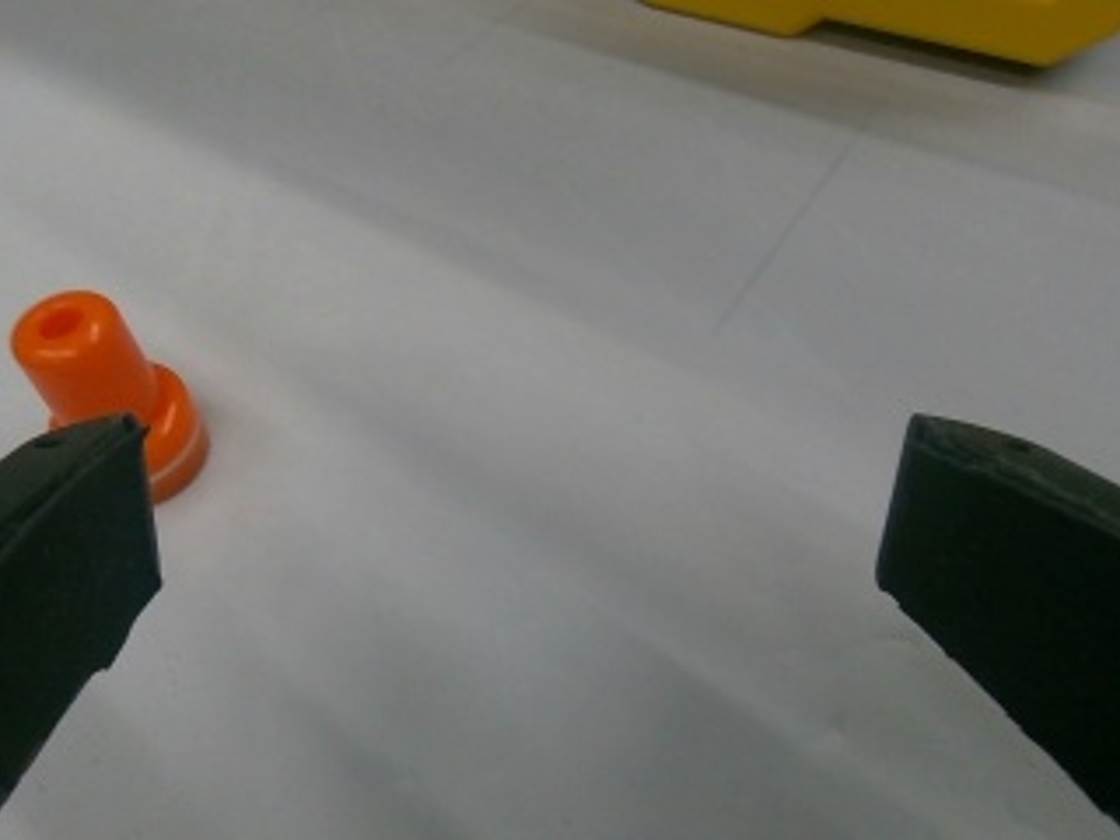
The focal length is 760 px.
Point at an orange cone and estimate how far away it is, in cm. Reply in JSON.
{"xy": [99, 386], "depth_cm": 12.6}
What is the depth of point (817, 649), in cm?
12.1
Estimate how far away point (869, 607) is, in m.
0.125
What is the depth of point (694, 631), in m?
0.125
